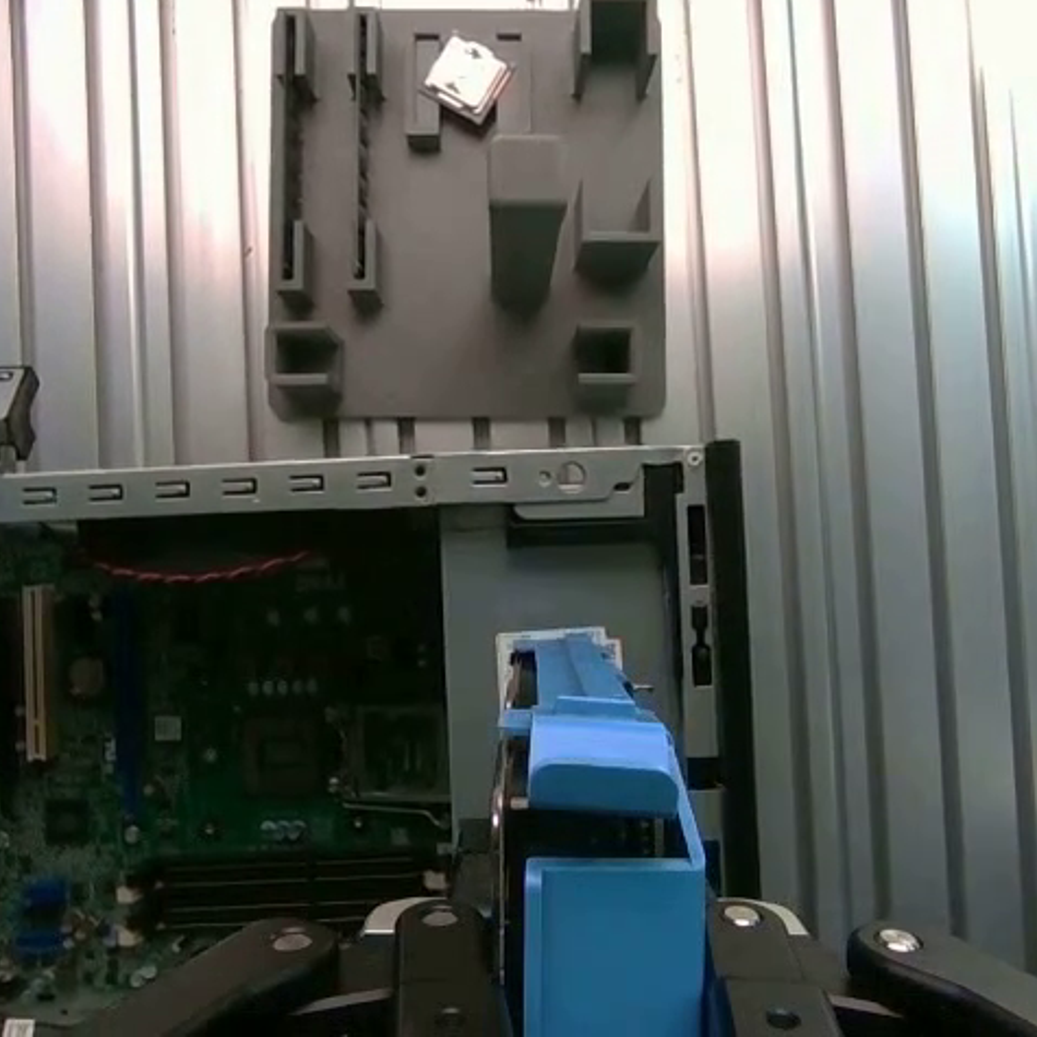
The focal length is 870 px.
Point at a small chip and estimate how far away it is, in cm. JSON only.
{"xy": [466, 77], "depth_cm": 44.3}
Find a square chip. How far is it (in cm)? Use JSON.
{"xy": [68, 813], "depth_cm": 42.9}
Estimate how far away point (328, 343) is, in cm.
43.1
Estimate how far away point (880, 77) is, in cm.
46.8
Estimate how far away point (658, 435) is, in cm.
46.0
